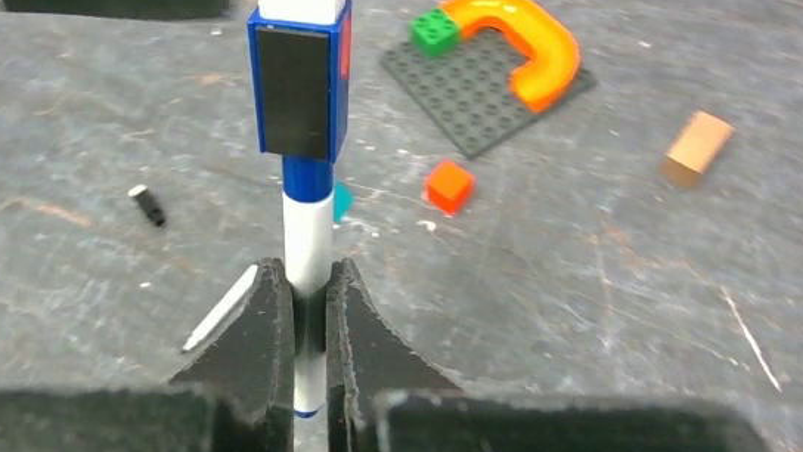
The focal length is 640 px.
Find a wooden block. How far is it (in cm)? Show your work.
Location: (704, 135)
Opposite edges: (673, 180), (716, 118)
Apparent span = sqrt((716 - 673)^2 + (180 - 118)^2) = 75 px
Real span ≈ 5.5 cm
Depth = focal length * real span / apparent span = 640 * 5.5 / 75 = 46.9 cm
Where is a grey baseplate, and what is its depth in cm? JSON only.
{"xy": [452, 83], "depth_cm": 52.8}
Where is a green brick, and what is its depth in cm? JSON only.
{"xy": [436, 31], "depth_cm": 53.1}
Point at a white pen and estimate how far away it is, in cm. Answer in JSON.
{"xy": [208, 319], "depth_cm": 46.0}
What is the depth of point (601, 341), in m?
0.420
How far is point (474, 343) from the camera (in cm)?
43.2
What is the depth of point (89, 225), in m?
0.519
